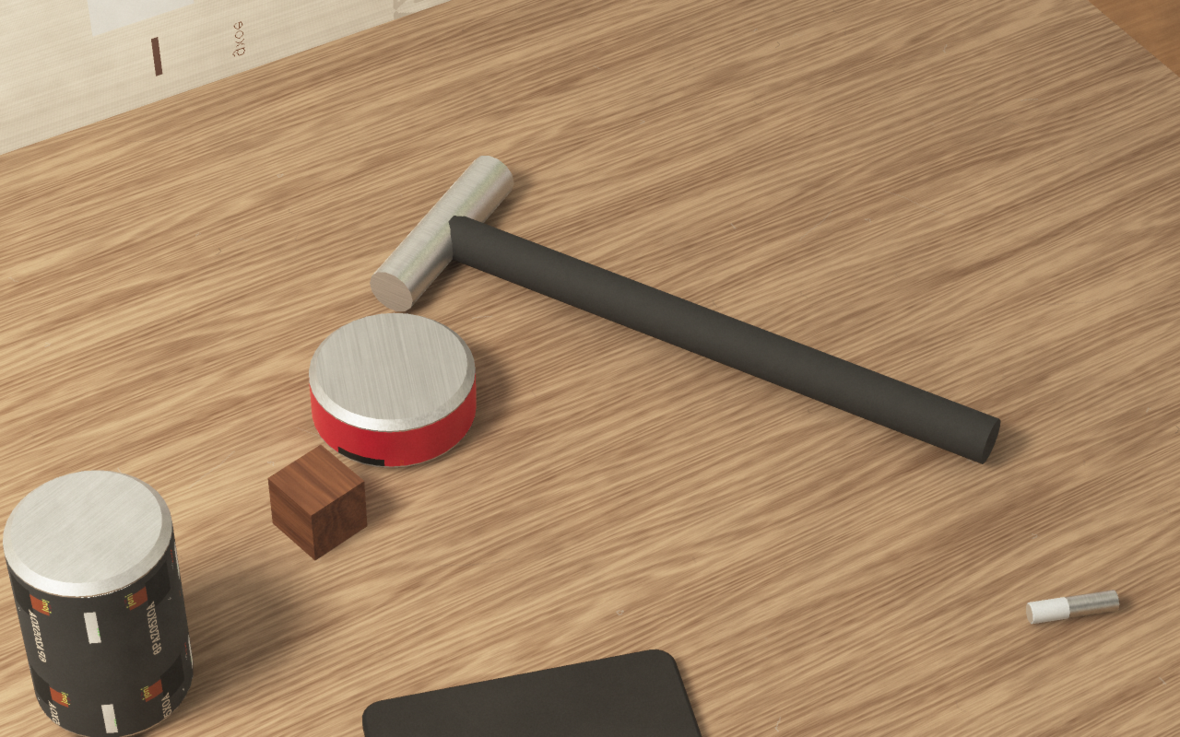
distance the cube near <317, 502> and point <101, 173>
No need to be exact. Tell me briefly.
The distance from the cube near <317, 502> to point <101, 173> is 0.3m.

Measure how far point <107, 511> and the hammer near <661, 316> are from each other. No need to be exact. Tell me briefly.
The distance from point <107, 511> to the hammer near <661, 316> is 0.3m.

Give me the range from the camera to the hammer near <661, 316>. No need to be exact. Use a full sentence.
From the viewpoint of this photo, the hammer near <661, 316> is 1.4m away.

Which is the more distant of the cube near <317, 502> and point <537, 205>? Use a full sentence.
Looking at the cube near <317, 502> and point <537, 205>, the one further back is point <537, 205>.

Let me know the depth of the can near <393, 390>. No need to be exact. Use a full sentence.
The estimated depth of the can near <393, 390> from the camera is 1.3m.

please estimate depth for point <42, 597>
No need to be exact. Tell me briefly.
The scene depth at point <42, 597> is 1.1m.

What's the camera depth reading for point <107, 511>? No need to be exact. Tell me briefly.
From the lens, point <107, 511> is about 1.1m away.

I'd like to know the distance between point <580, 206> and point <116, 456>. No need to be exact. Tell me briefly.
The 3D distance between point <580, 206> and point <116, 456> comes to 0.3m.

